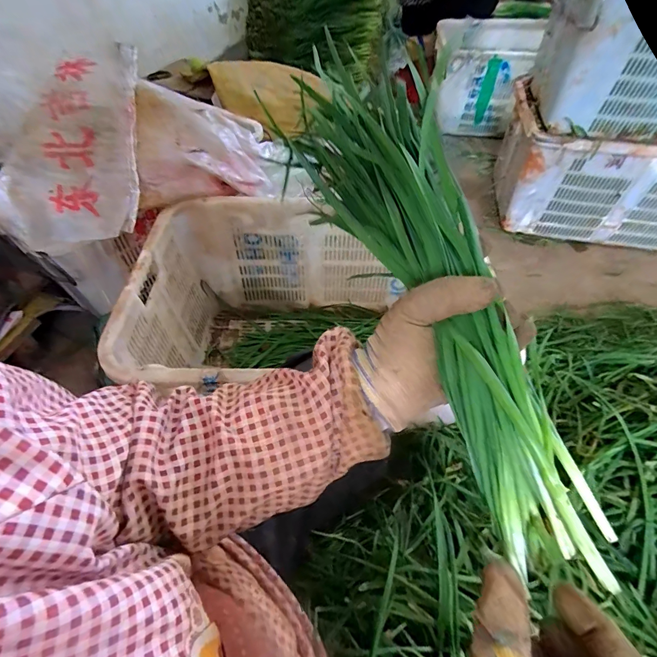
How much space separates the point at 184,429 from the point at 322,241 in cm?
70.1

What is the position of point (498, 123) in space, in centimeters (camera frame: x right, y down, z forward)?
(71.3, -86.9, 155.7)

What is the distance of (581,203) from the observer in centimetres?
109.6

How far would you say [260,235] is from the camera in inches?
34.49

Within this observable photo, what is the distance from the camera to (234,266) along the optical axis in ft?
3.07

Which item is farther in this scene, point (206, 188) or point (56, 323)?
point (56, 323)

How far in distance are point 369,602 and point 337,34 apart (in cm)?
216.3

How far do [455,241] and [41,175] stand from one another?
0.80 meters

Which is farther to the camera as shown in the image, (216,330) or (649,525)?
(216,330)

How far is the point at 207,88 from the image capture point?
1.29 metres

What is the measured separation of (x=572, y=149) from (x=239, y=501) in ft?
3.77

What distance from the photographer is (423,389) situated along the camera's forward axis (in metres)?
0.27

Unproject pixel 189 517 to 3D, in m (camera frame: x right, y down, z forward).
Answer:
(-0.095, 0.128, 0.258)

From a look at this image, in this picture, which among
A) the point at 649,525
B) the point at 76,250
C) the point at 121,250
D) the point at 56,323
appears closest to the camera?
the point at 649,525

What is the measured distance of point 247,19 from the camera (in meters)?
2.02

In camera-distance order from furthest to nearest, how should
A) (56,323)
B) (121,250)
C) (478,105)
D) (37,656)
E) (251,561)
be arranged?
(478,105), (56,323), (121,250), (251,561), (37,656)

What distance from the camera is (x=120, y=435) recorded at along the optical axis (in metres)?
0.25

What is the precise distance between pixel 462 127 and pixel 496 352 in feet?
5.46

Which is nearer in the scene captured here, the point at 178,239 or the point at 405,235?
the point at 405,235

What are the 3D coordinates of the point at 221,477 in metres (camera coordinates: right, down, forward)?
(-0.074, 0.102, 0.260)

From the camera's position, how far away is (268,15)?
188.4 centimetres

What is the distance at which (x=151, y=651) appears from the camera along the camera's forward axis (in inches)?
7.58

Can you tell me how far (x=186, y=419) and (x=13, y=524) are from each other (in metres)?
0.13
